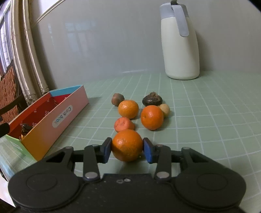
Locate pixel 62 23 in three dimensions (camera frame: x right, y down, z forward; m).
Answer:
(-0.366, -0.488, 0.474)

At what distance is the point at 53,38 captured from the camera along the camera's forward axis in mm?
533

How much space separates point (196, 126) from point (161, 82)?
23.3cm

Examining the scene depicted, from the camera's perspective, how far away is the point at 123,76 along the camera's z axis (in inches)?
21.72

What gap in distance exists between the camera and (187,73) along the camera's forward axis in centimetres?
34.0

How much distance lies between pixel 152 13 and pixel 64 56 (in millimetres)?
517

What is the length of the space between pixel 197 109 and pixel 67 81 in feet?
2.334

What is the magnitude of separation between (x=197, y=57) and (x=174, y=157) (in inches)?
14.49

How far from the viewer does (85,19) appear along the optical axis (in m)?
0.442

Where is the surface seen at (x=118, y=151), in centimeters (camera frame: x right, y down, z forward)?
(-1.0, 4.1, 12.1)

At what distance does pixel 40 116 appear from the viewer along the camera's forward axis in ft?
1.077

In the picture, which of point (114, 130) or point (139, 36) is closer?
point (114, 130)

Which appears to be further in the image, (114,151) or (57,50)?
(57,50)

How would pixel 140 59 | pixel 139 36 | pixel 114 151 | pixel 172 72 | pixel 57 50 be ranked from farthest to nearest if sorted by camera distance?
pixel 57 50
pixel 140 59
pixel 139 36
pixel 172 72
pixel 114 151

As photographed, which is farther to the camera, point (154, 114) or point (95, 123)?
point (95, 123)

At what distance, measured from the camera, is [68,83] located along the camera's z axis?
0.677m

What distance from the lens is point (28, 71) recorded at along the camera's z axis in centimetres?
57.2

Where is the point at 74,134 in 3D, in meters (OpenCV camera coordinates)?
(-0.111, 0.048, 0.231)

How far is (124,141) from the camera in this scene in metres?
0.122

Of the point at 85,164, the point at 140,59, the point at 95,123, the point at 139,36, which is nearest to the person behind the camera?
the point at 85,164

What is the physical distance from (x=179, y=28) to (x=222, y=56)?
0.291 m

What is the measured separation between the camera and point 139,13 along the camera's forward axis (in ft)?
1.239

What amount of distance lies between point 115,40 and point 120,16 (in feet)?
0.380
